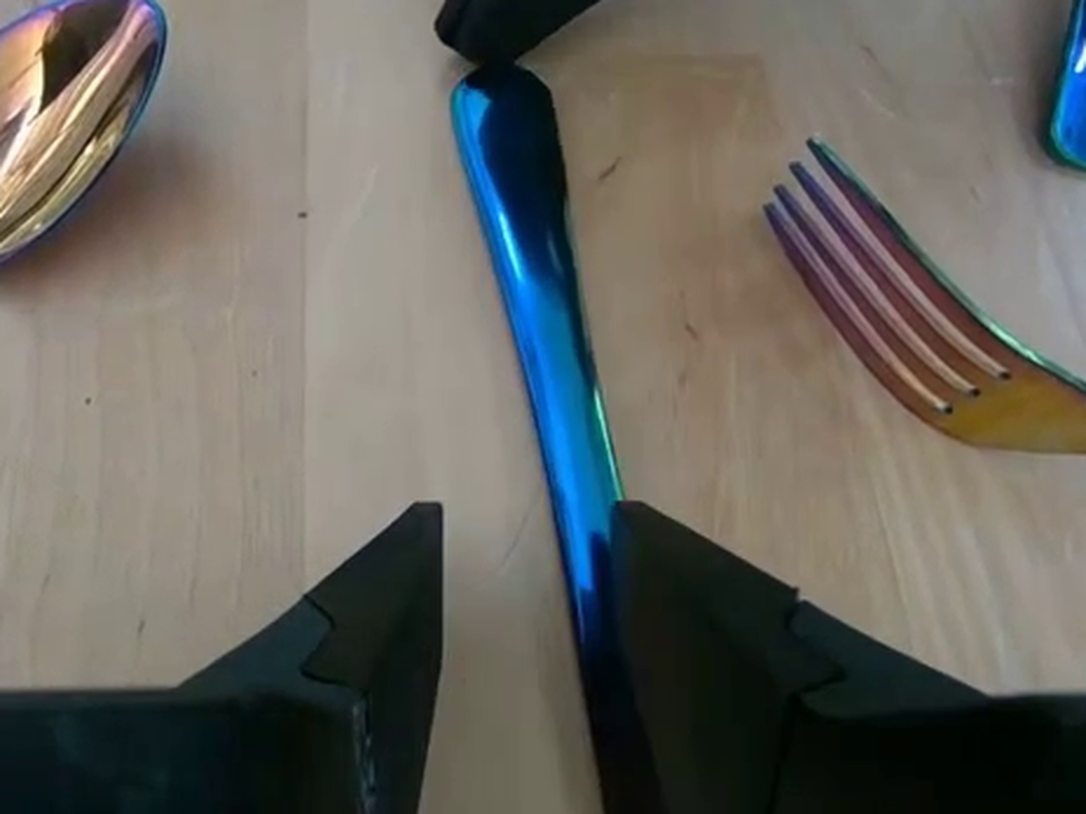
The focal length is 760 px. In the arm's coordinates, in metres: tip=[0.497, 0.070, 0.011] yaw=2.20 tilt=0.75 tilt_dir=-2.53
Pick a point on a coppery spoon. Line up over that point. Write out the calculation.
Coppery spoon: pixel (10, 127)
Spot straight below the gripper: (536, 550)
Gap right in the picture: about -0.087 m
Gap up in the picture: about 0.066 m
Picture right, in the arm's axes = (cos(yaw), sin(yaw)) = (cos(2.20), sin(2.20)) = (-0.589, 0.808)
Picture up, in the arm's axes = (-sin(yaw), cos(yaw)) = (-0.808, -0.589)
Move = gap right * picture right + gap up * picture up = -0.087 * (-0.589, 0.808) + 0.066 * (-0.808, -0.589) = (-0.002, -0.109) m
New position = tip + move = (0.497, 0.070) + (-0.002, -0.109) = (0.495, -0.039) m
Length of the move = sqrt((-0.002)^2 + (-0.109)^2) = 0.109 m
Lined up already (within 0.02 m)? 0.109 >= 0.02, so no
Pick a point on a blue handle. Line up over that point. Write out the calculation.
Blue handle: pixel (541, 375)
Spot straight below the gripper: (536, 550)
Gap right in the picture: about 0.001 m
Gap up in the picture: about 0.028 m
Picture right, in the arm's axes = (cos(yaw), sin(yaw)) = (cos(2.20), sin(2.20)) = (-0.589, 0.808)
Picture up, in the arm's axes = (-sin(yaw), cos(yaw)) = (-0.808, -0.589)
Move = gap right * picture right + gap up * picture up = 0.001 * (-0.589, 0.808) + 0.028 * (-0.808, -0.589) = (-0.023, -0.016) m
New position = tip + move = (0.497, 0.070) + (-0.023, -0.016) = (0.474, 0.054) m
Length of the move = sqrt((-0.023)^2 + (-0.016)^2) = 0.028 m
Lined up already (within 0.02 m)? 0.028 >= 0.02, so no
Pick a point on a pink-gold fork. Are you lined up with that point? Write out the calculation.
Pink-gold fork: pixel (935, 354)
Spot straight below the gripper: (536, 550)
Gap right in the picture: about 0.061 m
Gap up in the picture: about 0.028 m
Picture right, in the arm's axes = (cos(yaw), sin(yaw)) = (cos(2.20), sin(2.20)) = (-0.589, 0.808)
Picture up, in the arm's axes = (-sin(yaw), cos(yaw)) = (-0.808, -0.589)
Move = gap right * picture right + gap up * picture up = 0.061 * (-0.589, 0.808) + 0.028 * (-0.808, -0.589) = (-0.059, 0.033) m
New position = tip + move = (0.497, 0.070) + (-0.059, 0.033) = (0.438, 0.103) m
Length of the move = sqrt((-0.059)^2 + 0.033^2) = 0.068 m
Lined up (within 0.02 m)? 0.068 >= 0.02, so no
